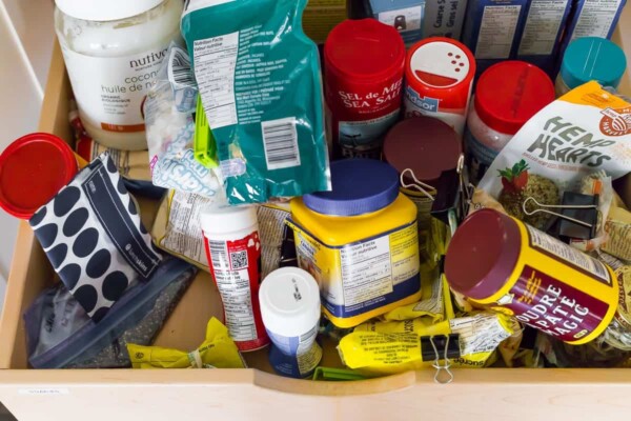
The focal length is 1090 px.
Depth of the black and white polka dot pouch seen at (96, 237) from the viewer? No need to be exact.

About 99 cm from the camera.

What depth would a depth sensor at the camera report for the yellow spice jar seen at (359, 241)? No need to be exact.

Around 92 cm.

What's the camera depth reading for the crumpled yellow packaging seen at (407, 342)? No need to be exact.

Its depth is about 94 cm.

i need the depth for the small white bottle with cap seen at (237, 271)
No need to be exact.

97 cm.

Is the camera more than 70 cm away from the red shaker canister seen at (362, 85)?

yes

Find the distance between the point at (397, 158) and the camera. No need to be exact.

96 cm from the camera.

